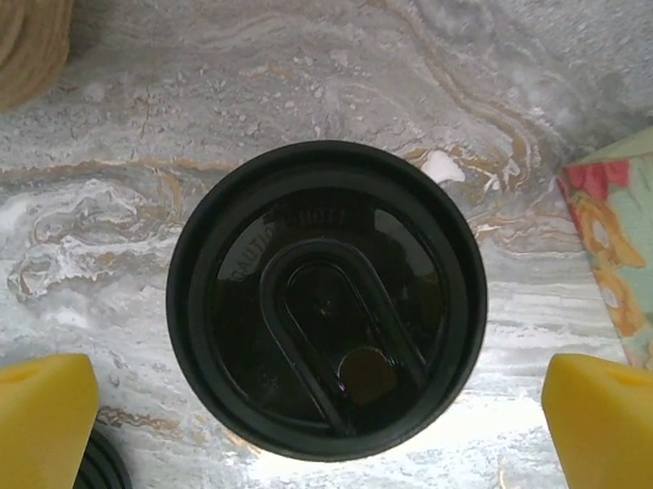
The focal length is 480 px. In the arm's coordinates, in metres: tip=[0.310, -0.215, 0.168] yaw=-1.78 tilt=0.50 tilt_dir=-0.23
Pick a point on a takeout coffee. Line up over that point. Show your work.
Takeout coffee: at (327, 299)
Going straight down, the gripper lands at: (316, 344)
Error right in the picture ~ 0.003 m
Error up in the picture ~ 0.011 m
Picture right, in the arm's axes = (cos(yaw), sin(yaw)) = (cos(-1.78), sin(-1.78)) = (-0.208, -0.978)
Picture up, in the arm's axes = (-sin(yaw), cos(yaw)) = (0.978, -0.208)
Move = error right * picture right + error up * picture up = 0.003 * (-0.208, -0.978) + 0.011 * (0.978, -0.208) = (0.010, -0.005) m
New position = tip + move = (0.310, -0.215) + (0.010, -0.005) = (0.320, -0.220) m
Length of the move = sqrt(0.010**2 + (-0.005)**2) = 0.011 m
Already lined up (within 0.02 m)? 0.011 < 0.02, so yes
